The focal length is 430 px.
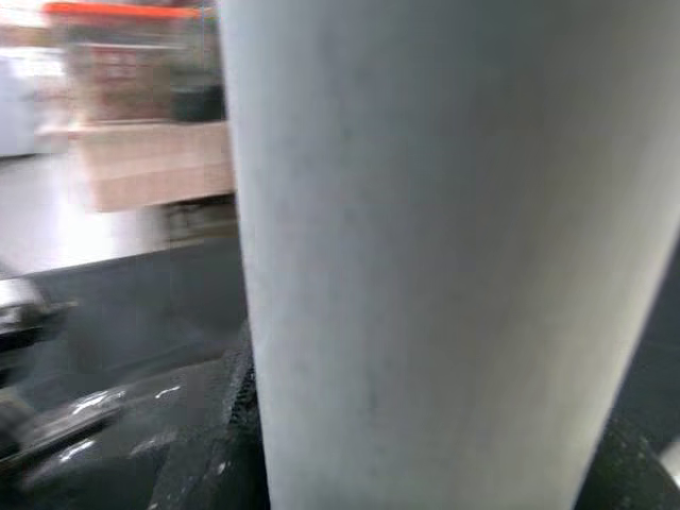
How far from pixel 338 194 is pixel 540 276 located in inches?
0.89

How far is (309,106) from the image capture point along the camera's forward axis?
0.130 feet

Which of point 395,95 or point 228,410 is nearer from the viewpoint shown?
point 395,95

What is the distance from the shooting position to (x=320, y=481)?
0.197ft

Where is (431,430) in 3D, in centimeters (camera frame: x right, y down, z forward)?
(1.1, 2.2, 5.3)

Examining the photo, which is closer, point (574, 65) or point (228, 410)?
point (574, 65)

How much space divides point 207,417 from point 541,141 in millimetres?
57

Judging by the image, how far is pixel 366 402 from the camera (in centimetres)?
5.2

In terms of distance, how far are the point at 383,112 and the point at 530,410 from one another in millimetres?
41

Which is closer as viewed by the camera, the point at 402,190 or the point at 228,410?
the point at 402,190

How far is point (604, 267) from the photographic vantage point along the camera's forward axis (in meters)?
0.046

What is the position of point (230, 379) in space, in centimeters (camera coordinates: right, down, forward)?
(-1.7, 2.0, 6.7)

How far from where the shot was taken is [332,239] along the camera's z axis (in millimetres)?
44

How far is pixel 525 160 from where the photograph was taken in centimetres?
4.0

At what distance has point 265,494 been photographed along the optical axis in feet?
0.217

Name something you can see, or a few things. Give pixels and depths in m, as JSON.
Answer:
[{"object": "white tube", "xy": [446, 256], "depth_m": 0.043}]

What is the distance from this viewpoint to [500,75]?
37mm

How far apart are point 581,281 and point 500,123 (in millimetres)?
20
